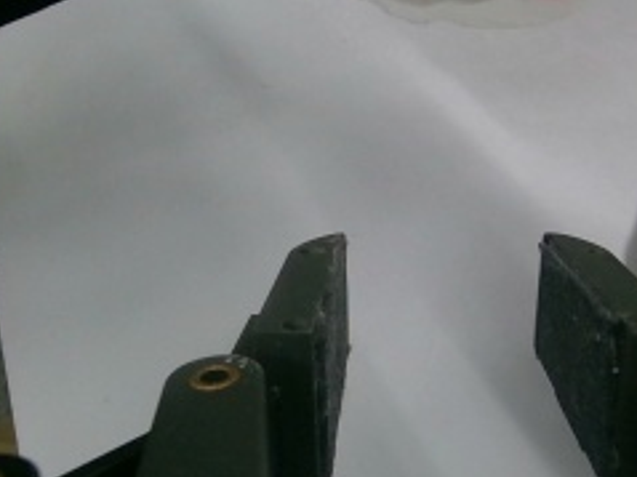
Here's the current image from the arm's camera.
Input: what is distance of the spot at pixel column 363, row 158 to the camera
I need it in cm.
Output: 27.8 cm
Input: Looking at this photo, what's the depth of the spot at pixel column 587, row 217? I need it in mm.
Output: 225 mm
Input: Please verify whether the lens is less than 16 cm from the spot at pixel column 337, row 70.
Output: Nope
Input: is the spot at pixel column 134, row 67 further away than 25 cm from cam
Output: Yep
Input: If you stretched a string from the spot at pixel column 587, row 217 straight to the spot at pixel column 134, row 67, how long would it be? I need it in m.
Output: 0.281 m
